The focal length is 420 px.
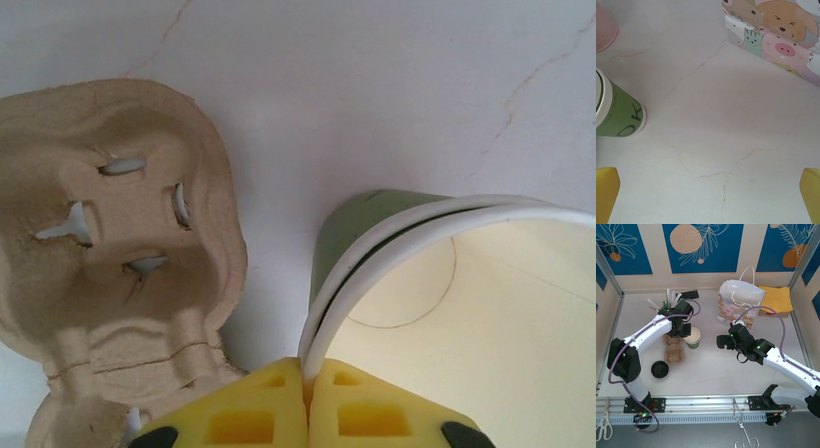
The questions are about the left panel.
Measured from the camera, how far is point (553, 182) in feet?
0.677

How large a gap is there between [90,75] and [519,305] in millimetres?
199

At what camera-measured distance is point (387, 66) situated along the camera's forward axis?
19.3 centimetres

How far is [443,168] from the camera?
203 millimetres

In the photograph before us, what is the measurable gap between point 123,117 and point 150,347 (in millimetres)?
88

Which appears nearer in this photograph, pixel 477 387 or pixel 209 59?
pixel 477 387

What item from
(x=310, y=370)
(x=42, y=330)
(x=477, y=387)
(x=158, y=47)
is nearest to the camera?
(x=310, y=370)

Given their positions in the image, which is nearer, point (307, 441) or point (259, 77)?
point (307, 441)

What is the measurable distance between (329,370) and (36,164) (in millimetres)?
154

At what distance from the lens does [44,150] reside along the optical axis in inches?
6.27

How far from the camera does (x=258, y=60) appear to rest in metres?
0.190

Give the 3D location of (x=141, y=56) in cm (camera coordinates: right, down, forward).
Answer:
(-7.1, -7.6, 18.8)

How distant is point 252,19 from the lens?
0.187m

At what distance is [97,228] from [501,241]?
169 millimetres

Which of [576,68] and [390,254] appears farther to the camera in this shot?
[576,68]

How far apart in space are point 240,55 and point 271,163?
51 millimetres

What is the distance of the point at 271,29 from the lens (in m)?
0.188

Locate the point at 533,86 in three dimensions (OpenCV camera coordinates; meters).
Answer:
(0.114, -0.067, 0.198)

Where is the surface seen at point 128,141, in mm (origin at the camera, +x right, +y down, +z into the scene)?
(-69, -33, 169)

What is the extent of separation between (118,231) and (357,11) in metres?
0.150

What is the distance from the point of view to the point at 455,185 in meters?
0.204

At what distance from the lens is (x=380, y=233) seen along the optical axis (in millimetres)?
92

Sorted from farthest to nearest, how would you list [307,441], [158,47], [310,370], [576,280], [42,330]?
[158,47] > [42,330] > [576,280] > [310,370] > [307,441]
